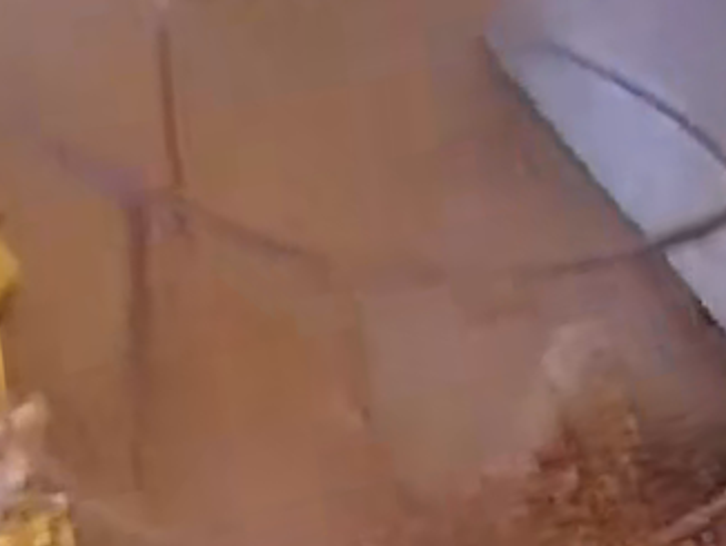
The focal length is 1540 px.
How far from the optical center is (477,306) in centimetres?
153.7

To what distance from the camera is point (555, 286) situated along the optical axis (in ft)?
4.922

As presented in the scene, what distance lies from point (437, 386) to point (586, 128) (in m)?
0.293

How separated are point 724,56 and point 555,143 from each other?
0.193 metres

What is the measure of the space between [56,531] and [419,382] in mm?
510

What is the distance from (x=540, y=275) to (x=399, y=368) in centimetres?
17.7

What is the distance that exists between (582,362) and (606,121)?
9.02 inches

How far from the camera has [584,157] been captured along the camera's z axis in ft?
4.918

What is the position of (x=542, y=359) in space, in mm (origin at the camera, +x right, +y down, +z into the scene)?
(173, 84, 1504)

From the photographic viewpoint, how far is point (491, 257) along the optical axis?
1.536 meters

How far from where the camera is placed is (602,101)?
1471 mm

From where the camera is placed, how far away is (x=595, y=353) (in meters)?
1.483

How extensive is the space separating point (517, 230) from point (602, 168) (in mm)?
104

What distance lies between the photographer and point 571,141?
150.1 cm

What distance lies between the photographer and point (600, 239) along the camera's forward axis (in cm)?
148.0

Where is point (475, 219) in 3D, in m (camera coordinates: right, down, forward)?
(0.113, -0.054, 1.565)

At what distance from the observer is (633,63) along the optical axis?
57.06 inches

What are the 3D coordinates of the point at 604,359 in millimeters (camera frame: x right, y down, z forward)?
(228, 83, 1478)

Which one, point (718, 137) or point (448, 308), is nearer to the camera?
point (718, 137)

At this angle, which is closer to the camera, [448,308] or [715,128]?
[715,128]
